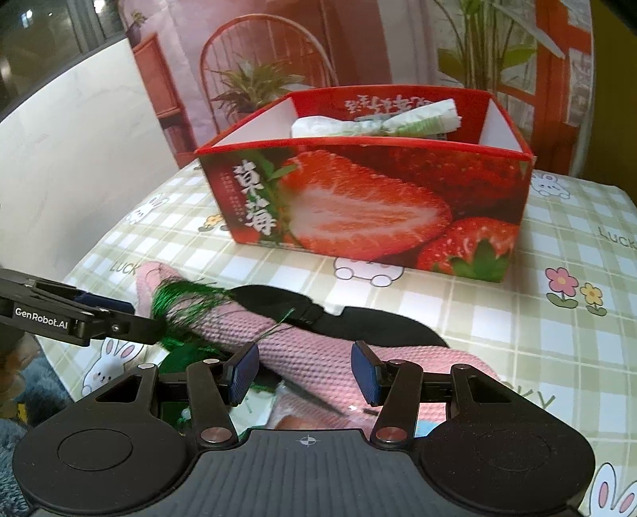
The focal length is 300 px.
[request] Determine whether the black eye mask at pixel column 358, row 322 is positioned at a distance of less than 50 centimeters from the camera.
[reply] yes
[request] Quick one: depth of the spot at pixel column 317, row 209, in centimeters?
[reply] 27.1 centimeters
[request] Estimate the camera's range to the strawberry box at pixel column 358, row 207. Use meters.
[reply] 0.250 meters
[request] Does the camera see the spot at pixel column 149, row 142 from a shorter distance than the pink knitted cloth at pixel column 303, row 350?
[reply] no
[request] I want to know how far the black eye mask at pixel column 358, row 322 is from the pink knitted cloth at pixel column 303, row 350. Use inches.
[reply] 2.4 inches
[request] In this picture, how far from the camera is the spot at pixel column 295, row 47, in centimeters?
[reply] 47.7 centimeters
